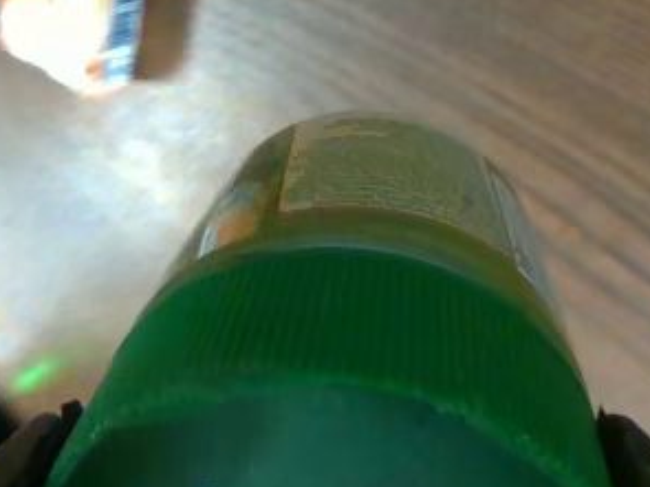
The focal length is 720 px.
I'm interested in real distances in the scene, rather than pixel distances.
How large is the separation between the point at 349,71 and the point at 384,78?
0.013 meters

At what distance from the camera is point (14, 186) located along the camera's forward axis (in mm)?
363

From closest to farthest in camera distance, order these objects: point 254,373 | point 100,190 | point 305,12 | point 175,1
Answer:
point 254,373
point 305,12
point 175,1
point 100,190

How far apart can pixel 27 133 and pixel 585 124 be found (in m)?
0.261

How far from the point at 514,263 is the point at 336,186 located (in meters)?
0.024

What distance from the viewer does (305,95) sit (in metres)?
0.238

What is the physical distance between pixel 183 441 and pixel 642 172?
15.7 centimetres

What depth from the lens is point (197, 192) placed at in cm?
28.5

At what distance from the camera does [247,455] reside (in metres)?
0.067

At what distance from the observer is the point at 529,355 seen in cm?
7.4

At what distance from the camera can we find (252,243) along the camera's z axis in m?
0.081

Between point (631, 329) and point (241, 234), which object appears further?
point (631, 329)

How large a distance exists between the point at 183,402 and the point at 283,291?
0.014m

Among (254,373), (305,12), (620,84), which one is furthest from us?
(305,12)

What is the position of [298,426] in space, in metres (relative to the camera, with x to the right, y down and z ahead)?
(-0.002, 0.016, 0.065)

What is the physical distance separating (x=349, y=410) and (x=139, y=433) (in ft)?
0.064

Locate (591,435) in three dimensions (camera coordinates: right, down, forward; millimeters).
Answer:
(27, 20, 75)

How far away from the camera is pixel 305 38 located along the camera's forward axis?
23.0cm

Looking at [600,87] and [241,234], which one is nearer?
[241,234]

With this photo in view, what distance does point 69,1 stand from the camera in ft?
0.808

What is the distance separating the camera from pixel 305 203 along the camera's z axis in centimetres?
8.6

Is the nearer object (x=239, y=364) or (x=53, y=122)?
(x=239, y=364)

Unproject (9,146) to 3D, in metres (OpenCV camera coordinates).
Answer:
(-0.157, -0.048, 0.352)
